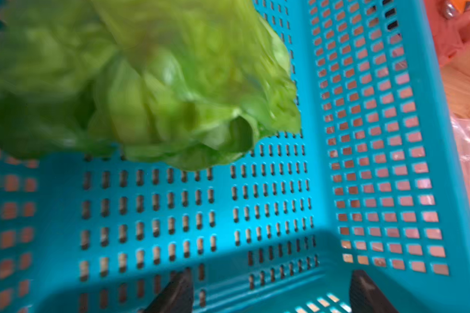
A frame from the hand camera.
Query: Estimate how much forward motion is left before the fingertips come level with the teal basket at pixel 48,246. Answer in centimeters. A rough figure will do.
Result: Approximately 3 centimeters.
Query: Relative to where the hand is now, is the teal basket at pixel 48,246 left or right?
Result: Left for the teal basket at pixel 48,246.
